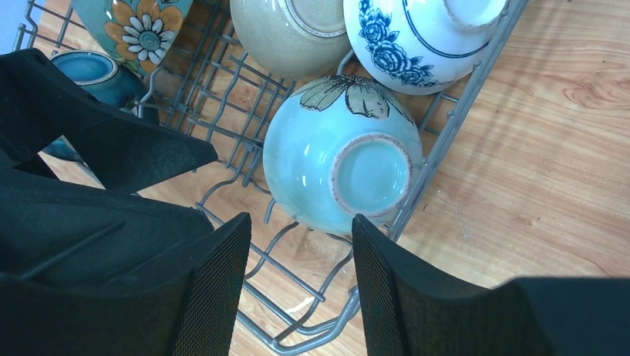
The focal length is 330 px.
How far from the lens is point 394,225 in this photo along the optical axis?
0.205 meters

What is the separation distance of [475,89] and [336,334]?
0.161 meters

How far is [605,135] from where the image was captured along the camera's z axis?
227mm

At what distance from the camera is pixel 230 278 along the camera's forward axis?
0.361 feet

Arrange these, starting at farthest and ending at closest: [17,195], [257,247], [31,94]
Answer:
[257,247], [31,94], [17,195]

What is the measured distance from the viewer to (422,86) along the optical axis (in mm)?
230

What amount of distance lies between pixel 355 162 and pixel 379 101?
4.8 cm

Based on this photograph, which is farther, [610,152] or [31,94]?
[610,152]

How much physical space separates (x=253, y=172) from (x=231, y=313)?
232 mm

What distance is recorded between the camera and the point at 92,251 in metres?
0.130

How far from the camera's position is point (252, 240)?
1.093 ft

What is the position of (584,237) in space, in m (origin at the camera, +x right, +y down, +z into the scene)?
(0.188, 0.042, 0.229)

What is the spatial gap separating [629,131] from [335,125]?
20.2cm

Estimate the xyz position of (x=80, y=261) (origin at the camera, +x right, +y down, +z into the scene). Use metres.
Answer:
(-0.093, 0.033, 0.130)

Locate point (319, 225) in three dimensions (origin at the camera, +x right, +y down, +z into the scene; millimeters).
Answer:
(3, 33, 230)

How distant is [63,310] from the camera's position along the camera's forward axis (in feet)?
0.137

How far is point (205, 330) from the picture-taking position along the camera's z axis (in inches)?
3.36

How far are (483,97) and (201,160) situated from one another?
219 mm

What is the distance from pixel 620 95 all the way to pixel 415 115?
0.135 metres

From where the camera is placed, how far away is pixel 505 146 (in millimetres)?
251

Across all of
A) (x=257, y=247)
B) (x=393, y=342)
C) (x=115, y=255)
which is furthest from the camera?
(x=257, y=247)

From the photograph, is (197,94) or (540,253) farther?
(197,94)

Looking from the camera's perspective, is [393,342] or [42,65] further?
[42,65]
